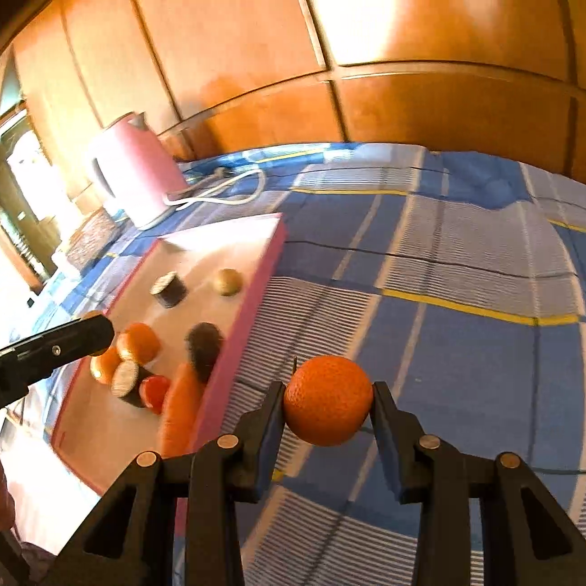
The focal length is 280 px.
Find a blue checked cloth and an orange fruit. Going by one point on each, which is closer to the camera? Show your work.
Blue checked cloth: pixel (522, 310), depth: about 17.5 cm
Orange fruit: pixel (329, 393), depth: about 10.0 cm
Compare the depths: 10.0 < 17.5
Closer: orange fruit
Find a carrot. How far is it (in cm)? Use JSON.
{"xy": [181, 401], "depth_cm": 15.7}
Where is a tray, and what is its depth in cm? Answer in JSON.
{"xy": [194, 253], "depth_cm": 31.7}
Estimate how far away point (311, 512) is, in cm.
12.3
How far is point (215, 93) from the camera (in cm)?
39.2
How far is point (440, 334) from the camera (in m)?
0.18
